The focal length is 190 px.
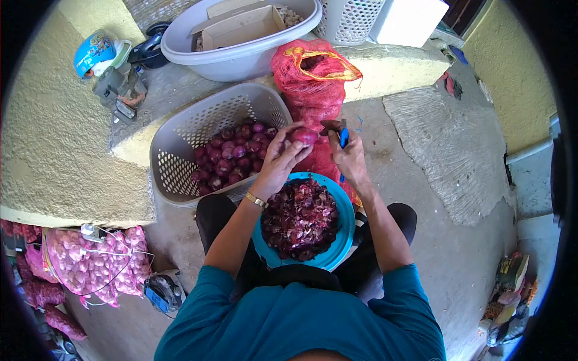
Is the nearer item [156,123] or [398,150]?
[156,123]

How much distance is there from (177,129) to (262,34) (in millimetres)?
463

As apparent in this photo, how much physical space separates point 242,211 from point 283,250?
0.43 m

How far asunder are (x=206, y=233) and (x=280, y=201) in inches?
14.11

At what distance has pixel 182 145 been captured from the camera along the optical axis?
641 millimetres

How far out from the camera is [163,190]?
48.4cm

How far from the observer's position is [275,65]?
0.41 metres

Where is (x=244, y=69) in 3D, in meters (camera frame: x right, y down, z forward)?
(-0.116, -0.347, 0.495)

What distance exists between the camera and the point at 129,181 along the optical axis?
0.70 meters

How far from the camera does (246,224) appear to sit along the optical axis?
1.182 ft

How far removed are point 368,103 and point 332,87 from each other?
0.61 m

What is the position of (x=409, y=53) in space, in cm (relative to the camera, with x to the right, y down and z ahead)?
(66.9, -67.3, 62.5)

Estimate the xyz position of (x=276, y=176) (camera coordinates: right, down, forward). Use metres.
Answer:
(-0.010, -0.009, 0.349)

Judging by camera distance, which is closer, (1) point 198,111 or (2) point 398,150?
(1) point 198,111

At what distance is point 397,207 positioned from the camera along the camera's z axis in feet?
1.25

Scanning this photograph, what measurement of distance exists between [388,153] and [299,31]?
771mm

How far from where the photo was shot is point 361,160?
324 millimetres

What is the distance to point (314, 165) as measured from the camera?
824mm

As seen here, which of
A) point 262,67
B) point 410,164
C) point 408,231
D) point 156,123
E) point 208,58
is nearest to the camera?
point 408,231

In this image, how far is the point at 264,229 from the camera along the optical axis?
2.382 ft

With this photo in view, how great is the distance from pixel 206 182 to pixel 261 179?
1.444 ft

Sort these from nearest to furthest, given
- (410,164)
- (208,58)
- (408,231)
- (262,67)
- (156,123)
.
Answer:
(408,231) → (208,58) → (262,67) → (156,123) → (410,164)

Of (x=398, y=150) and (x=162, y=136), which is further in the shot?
(x=398, y=150)
